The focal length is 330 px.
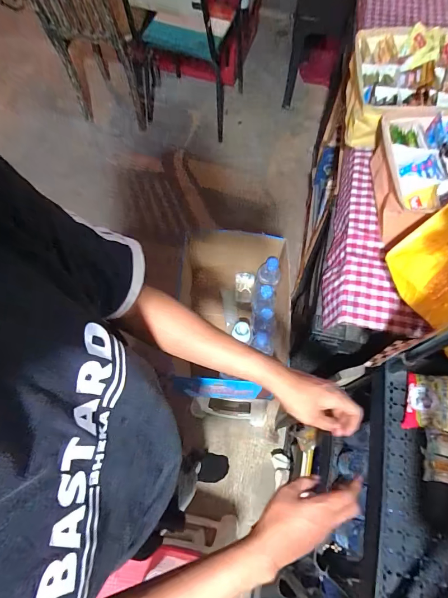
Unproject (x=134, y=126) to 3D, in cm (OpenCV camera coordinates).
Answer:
(-47.3, -89.9, 189.3)

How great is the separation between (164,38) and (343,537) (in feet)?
6.149

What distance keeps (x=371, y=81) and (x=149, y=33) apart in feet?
3.535

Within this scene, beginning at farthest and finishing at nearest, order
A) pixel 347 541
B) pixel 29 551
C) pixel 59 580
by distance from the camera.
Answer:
pixel 347 541, pixel 59 580, pixel 29 551

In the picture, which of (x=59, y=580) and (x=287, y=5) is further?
(x=287, y=5)

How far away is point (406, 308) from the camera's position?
64.6 cm

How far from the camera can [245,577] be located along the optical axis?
0.354 m

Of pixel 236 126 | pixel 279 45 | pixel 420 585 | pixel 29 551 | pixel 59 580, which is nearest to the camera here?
pixel 29 551

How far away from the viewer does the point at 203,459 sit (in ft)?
4.262

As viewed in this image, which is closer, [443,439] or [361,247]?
[443,439]

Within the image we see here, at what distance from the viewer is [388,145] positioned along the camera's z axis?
2.437 ft

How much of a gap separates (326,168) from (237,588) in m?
1.331

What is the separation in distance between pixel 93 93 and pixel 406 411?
197.3cm

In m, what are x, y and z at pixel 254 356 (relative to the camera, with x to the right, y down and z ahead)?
(0.044, 0.084, 0.466)

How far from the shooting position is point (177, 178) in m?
1.846

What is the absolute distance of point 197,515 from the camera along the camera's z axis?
3.735 ft

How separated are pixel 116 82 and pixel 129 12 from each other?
475 mm

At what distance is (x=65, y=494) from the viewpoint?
25.2 centimetres

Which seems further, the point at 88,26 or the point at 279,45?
the point at 279,45

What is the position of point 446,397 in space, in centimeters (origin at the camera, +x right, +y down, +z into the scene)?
(36.7, 16.5, 52.9)

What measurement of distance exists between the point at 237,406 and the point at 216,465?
0.250 m

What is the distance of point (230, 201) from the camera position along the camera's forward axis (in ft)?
5.808

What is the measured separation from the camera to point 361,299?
671 mm
